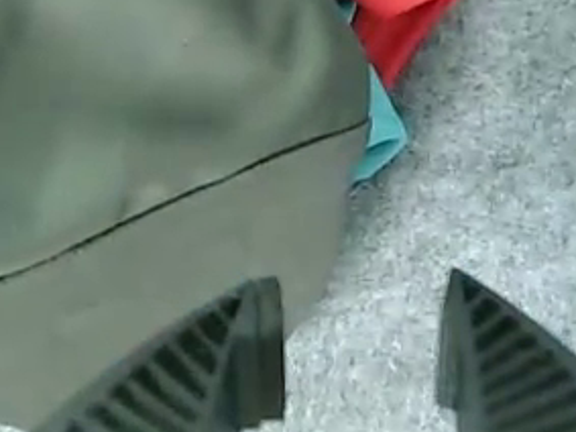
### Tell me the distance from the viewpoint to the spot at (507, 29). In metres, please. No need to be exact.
about 0.23 m

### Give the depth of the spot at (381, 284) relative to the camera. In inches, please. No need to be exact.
about 10 in

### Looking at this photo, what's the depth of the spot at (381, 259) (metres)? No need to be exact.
about 0.25 m

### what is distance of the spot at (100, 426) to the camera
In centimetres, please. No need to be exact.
about 10 cm

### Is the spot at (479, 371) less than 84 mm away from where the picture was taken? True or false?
false

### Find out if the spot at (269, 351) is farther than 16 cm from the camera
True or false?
false

